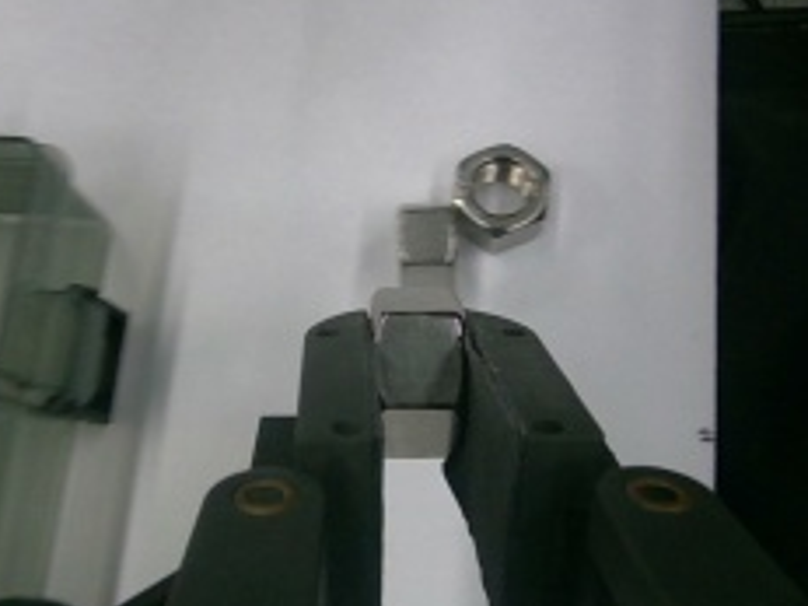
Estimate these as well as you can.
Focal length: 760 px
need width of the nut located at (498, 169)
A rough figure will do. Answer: around 2 centimetres
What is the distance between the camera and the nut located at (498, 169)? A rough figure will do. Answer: around 18 centimetres
